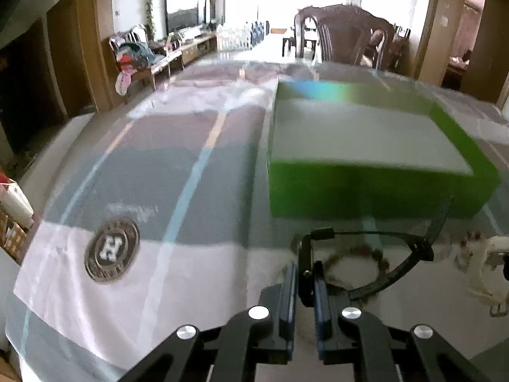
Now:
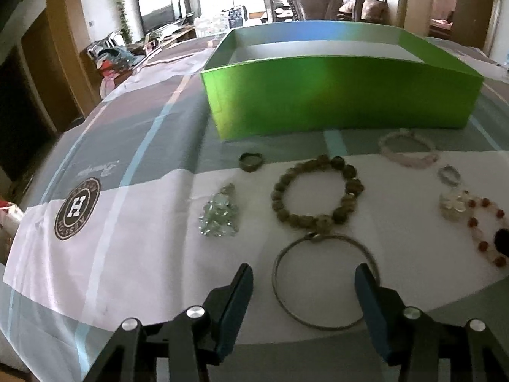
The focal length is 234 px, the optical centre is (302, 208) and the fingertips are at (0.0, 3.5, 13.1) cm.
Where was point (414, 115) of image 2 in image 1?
[435, 206]
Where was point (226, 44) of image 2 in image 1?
[279, 115]
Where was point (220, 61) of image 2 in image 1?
[278, 145]
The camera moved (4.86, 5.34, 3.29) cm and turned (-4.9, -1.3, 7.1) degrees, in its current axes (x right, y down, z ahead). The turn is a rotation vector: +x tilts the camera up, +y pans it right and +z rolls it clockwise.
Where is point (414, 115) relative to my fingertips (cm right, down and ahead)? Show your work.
Match in image 1: (435, 206)
Lens distortion: too large to triangulate
Depth by eye ≈ 20.2 cm
Right of the camera ≈ 11.2 cm
Down from the camera ≈ -9.3 cm
From the fingertips = (right, down, depth) − fingertips = (11.2, -9.3, 20.2) − (0.0, 3.5, 13.1) = (11.2, -12.8, 7.1) cm
Between the fingers? no
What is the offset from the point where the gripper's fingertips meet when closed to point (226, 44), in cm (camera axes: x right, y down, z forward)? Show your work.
Match in image 1: (279, 115)
Lens distortion: too large to triangulate
Depth by eye ≈ 22.2 cm
Right of the camera ≈ -9.3 cm
Down from the camera ≈ -19.9 cm
From the fingertips = (right, down, depth) − fingertips = (-9.3, -19.9, 22.2) − (0.0, 3.5, 13.1) = (-9.3, -23.4, 9.1) cm
Between the fingers? no
